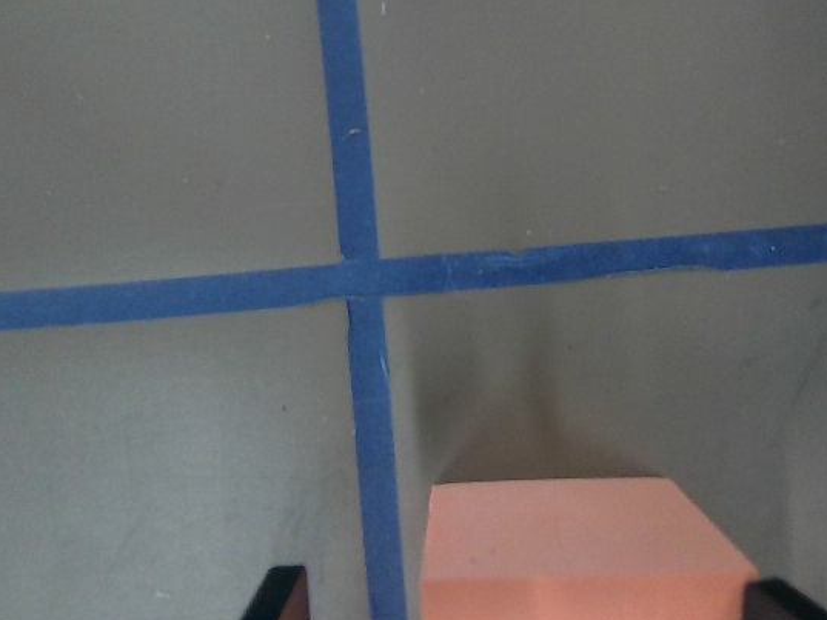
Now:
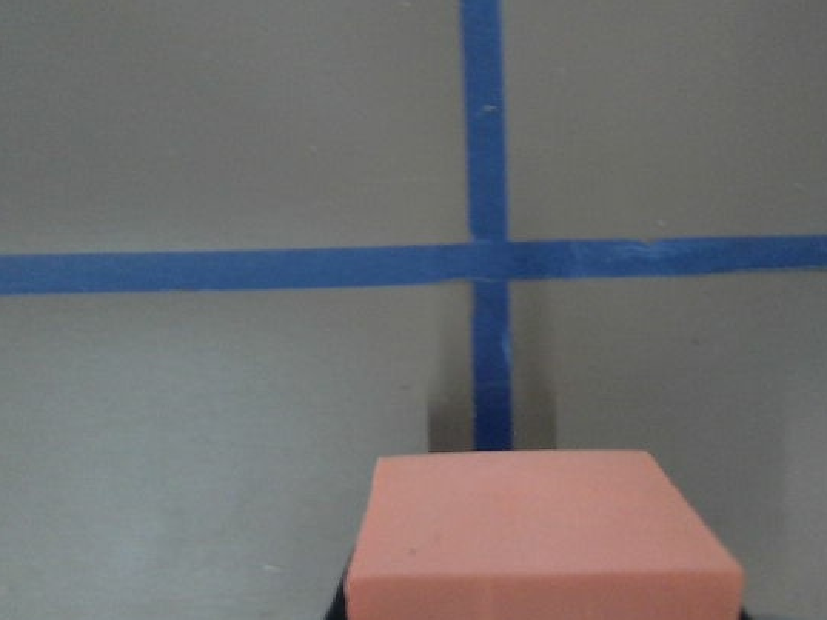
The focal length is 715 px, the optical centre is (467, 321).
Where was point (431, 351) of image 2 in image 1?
[311, 371]
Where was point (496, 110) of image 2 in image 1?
[361, 132]
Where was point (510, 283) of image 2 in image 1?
[384, 300]
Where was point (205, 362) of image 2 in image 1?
[90, 392]
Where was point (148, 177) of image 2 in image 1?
[27, 215]
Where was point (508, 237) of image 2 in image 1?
[380, 255]
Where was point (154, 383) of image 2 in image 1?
[41, 416]
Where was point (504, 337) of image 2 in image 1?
[381, 353]
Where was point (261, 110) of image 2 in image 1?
[132, 145]
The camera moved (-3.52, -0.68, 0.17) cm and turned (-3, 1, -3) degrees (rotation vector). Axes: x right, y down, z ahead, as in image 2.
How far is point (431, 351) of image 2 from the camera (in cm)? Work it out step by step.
Match in image 1: (311, 371)
Lens distortion: small
Without the rotation = (311, 371) rotated by (3, -1, 3) degrees = (297, 325)
Shift in x = 297 - 431 = -134 px
Pixels from centre = 297 - 467 = -170 px
Depth = (focal length * move right - pixels from centre * move ahead) / shift = (715 * (-3.52) - (-170) * 0.17) / (-134) = (-2516.8 - (-28.9)) / (-134) = -2487.9 / (-134) = 18.6 cm
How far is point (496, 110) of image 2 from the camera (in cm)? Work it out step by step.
Match in image 1: (361, 132)
Lens distortion: small
Without the rotation = (361, 132) rotated by (3, -1, 3) degrees = (358, 85)
Shift in x = 358 - 496 = -138 px
Pixels from centre = 358 - 467 = -109 px
Depth = (focal length * move right - pixels from centre * move ahead) / shift = (715 * (-3.52) - (-109) * 0.17) / (-138) = (-2516.8 - (-18.53)) / (-138) = -2498.27 / (-138) = 18.1 cm
